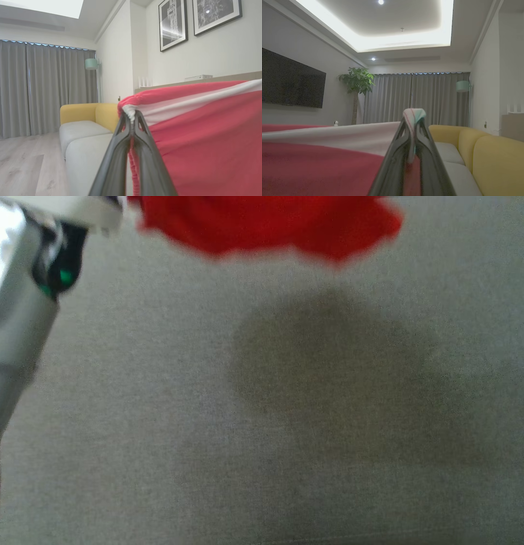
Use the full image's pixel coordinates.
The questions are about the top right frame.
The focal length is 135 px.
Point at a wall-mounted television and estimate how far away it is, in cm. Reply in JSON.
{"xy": [277, 79], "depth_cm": 185.4}
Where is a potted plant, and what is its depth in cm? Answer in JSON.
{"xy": [356, 80], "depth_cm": 316.5}
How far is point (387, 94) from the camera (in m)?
3.971
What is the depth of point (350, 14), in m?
2.344
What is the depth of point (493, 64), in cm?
176.7
